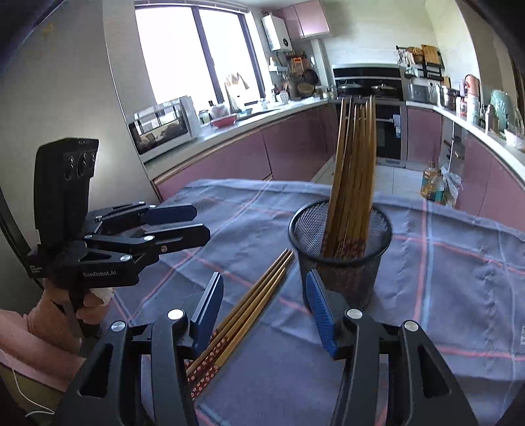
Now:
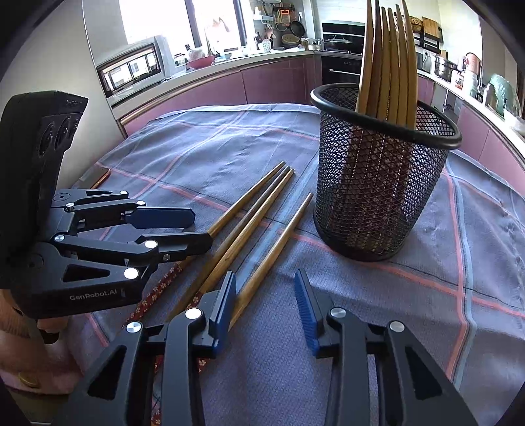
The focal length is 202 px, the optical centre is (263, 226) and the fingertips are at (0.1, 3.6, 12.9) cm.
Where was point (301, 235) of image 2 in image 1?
[291, 302]
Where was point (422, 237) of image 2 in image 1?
[382, 302]
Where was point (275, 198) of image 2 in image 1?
[280, 276]
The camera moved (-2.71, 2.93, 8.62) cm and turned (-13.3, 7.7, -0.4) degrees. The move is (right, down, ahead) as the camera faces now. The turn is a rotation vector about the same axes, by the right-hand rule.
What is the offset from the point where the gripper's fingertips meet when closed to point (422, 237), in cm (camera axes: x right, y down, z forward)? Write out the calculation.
Same point in image 1: (382, 302)
Lens distortion: too large to triangulate
Depth ≈ 13.0 cm
Right of the camera ≈ 13.3 cm
Down from the camera ≈ 0.9 cm
Offset = (right, down, depth) − fingertips = (13.3, 0.9, 13.0) − (0.1, 3.6, 12.9) = (13.2, -2.7, 0.1) cm
Would the fingertips close on that exact spot? no
